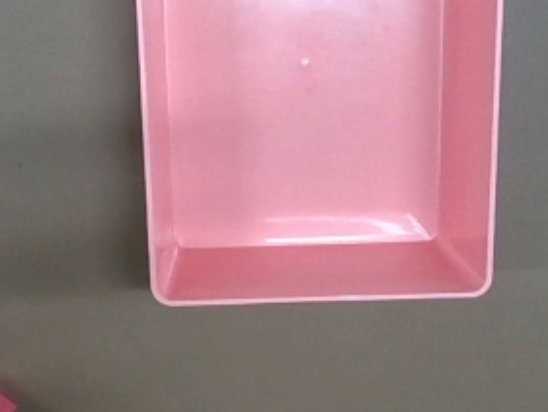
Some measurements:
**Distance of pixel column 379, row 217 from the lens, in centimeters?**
63.8 centimeters

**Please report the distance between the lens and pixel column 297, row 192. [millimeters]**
628 millimeters

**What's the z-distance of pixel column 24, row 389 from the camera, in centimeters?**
66.1 centimeters

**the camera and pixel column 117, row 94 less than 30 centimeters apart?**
nope

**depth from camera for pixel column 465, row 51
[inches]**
22.2 inches

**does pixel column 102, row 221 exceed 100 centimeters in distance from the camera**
nope

